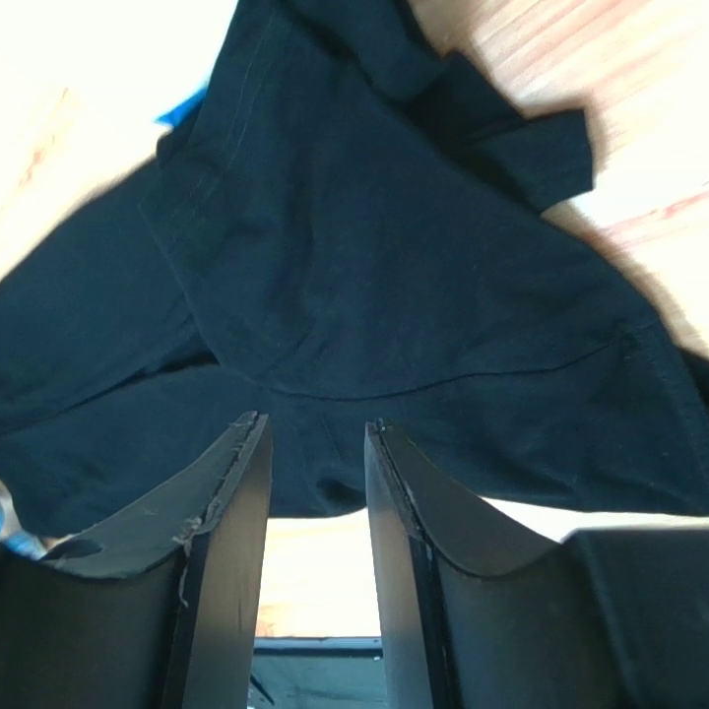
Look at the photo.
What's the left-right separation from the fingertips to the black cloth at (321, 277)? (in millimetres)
3 millimeters right, more or less.
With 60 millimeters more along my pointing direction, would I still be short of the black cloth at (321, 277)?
Yes
